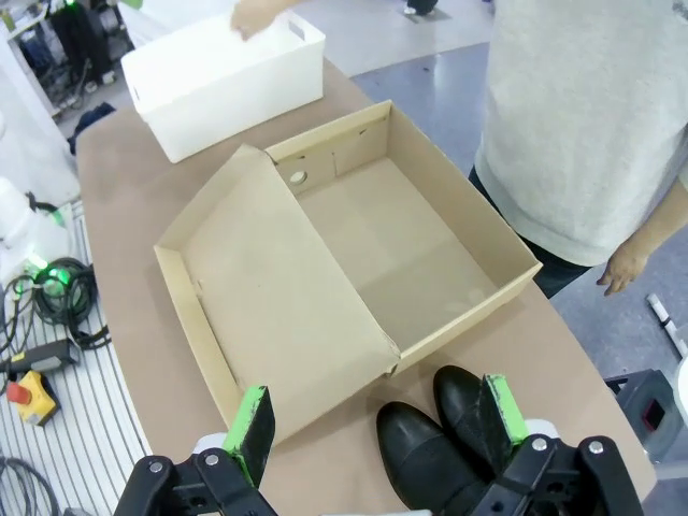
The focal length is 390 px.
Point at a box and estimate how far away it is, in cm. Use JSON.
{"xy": [342, 312], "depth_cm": 41.2}
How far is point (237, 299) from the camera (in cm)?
49.1
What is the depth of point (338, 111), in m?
0.713
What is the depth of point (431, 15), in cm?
258.5
